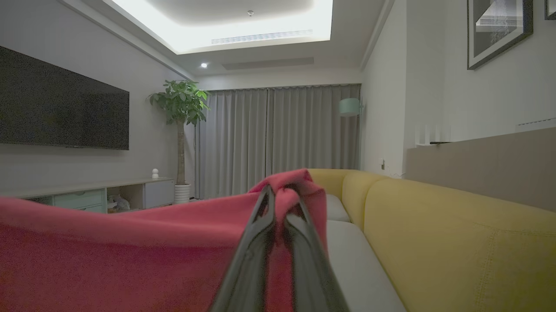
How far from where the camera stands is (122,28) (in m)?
2.48

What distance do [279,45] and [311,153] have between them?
167.7cm

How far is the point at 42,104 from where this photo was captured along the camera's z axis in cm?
169.2

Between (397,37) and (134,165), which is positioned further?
(134,165)

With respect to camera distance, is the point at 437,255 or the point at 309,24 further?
the point at 309,24

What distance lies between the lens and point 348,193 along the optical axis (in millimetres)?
2126

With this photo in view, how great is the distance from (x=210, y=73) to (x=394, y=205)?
395.8 centimetres

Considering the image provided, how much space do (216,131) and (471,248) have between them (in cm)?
391.9

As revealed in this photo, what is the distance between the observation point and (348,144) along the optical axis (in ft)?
11.47

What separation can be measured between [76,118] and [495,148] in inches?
118.33

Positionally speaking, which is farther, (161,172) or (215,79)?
(215,79)

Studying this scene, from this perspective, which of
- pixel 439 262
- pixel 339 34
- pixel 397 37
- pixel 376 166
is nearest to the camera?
pixel 439 262

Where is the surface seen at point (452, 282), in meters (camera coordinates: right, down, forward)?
(0.398, 0.250, 0.473)

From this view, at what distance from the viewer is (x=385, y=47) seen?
216.6 cm

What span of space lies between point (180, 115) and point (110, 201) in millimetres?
1544

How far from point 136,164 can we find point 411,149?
10.023ft

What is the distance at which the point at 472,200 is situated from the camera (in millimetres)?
568

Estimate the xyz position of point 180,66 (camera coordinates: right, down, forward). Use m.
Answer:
(-1.666, -1.820, 3.595)

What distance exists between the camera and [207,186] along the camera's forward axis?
156.44 inches

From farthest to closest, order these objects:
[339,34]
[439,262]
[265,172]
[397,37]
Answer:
[265,172] > [339,34] > [397,37] > [439,262]

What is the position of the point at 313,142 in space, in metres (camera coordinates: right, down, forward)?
(0.597, -0.516, 3.599)

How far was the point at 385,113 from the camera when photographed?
209.8cm

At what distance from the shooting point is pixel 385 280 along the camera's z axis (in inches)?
30.03
